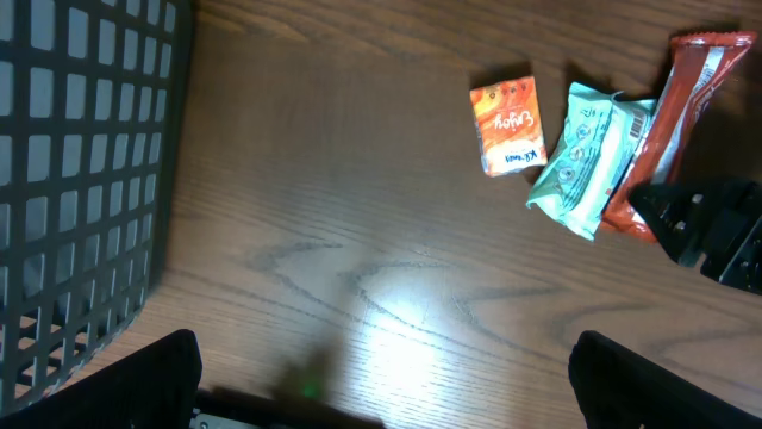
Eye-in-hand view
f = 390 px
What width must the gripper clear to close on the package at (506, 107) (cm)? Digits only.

5

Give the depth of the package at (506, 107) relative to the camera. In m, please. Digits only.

0.31

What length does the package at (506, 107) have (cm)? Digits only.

7

